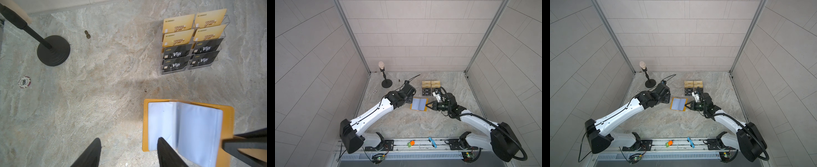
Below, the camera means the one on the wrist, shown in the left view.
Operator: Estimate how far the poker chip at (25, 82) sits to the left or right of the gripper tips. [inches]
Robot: About 14.3 inches left.
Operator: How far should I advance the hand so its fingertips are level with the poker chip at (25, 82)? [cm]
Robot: 23.4 centimeters along the approach axis.
